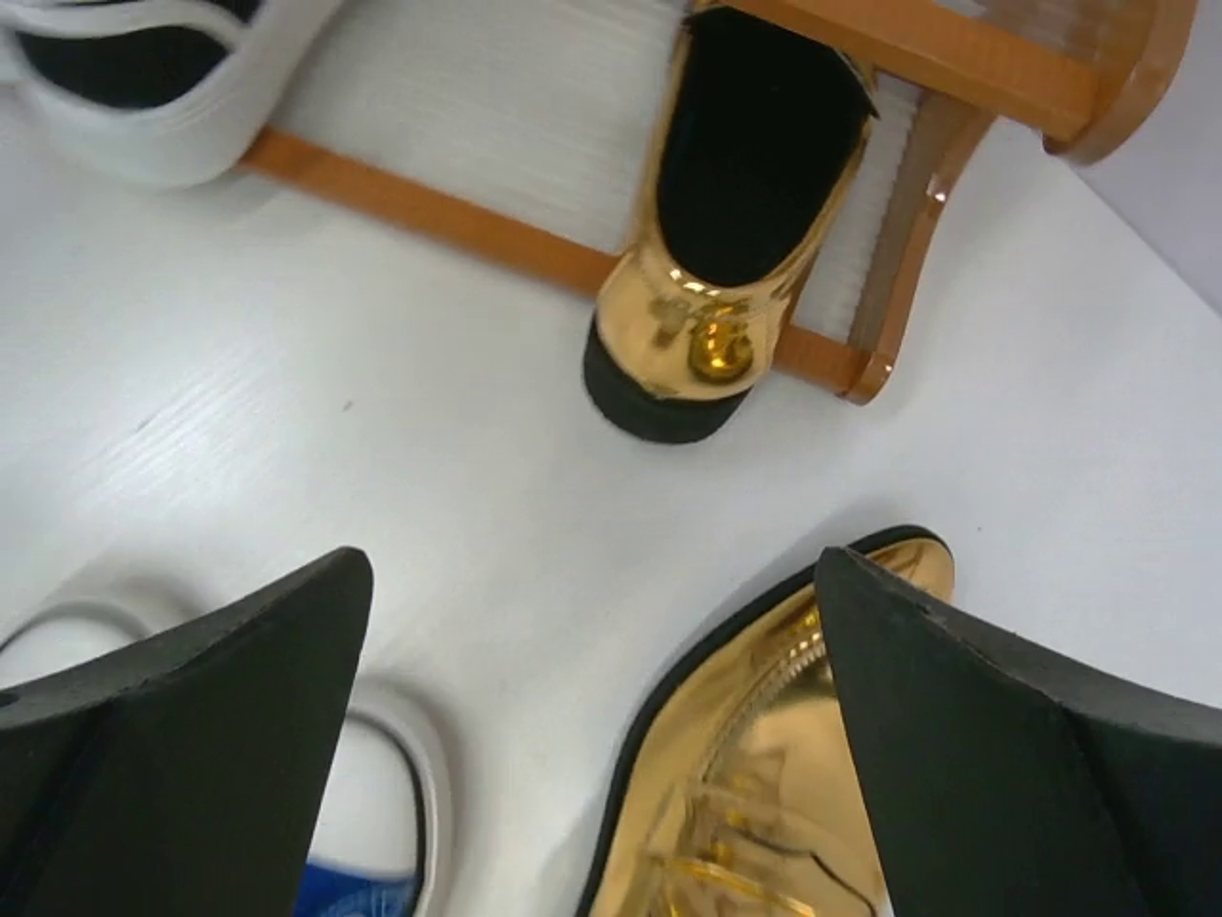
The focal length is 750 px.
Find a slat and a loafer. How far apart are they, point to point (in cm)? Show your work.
Slat: pixel (948, 52), depth ≈ 19.5 cm
Loafer: pixel (760, 134), depth ≈ 26.1 cm
Offset across the image ≈ 3.7 cm
Depth offset = 26.1 − 19.5 = 6.6 cm
Distance = √(offset across the image² + depth offset²) = √(3.7² + 6.6²) = 7.6 cm
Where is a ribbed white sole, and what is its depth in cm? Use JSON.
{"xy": [180, 144], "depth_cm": 28.8}
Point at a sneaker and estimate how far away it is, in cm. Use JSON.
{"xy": [155, 90], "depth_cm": 26.9}
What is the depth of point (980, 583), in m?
0.346
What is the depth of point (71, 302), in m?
0.323
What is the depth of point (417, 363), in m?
0.335
